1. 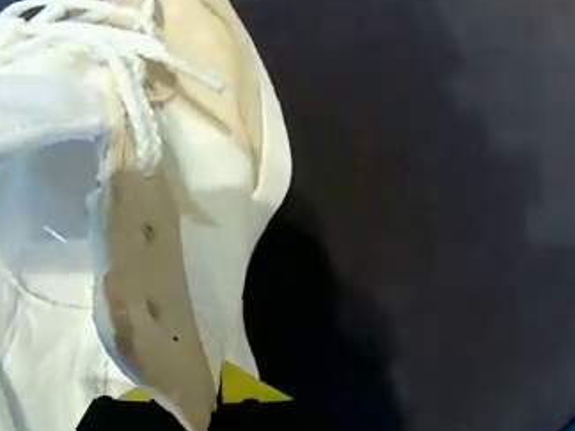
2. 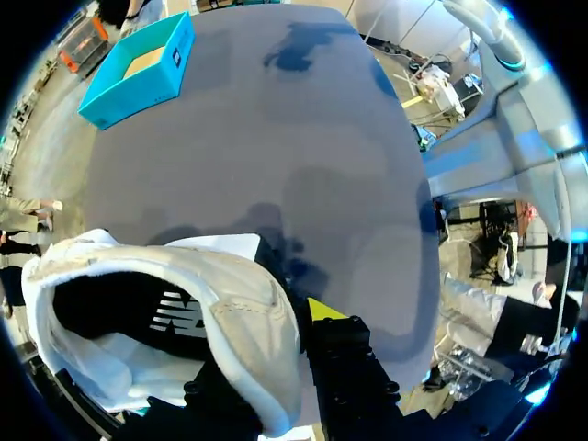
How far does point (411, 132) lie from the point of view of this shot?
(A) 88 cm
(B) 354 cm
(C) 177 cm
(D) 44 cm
D

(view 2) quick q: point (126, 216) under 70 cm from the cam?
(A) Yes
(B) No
A

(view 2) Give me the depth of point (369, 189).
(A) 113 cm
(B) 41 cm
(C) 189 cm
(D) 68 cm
B

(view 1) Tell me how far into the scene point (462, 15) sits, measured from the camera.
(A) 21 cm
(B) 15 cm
A

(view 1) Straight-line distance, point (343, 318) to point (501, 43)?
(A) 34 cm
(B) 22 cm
B

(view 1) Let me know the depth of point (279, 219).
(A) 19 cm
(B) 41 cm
A

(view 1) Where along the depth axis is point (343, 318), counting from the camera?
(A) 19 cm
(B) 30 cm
A

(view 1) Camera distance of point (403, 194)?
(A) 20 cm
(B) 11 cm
A

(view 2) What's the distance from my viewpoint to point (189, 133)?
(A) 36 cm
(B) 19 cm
A

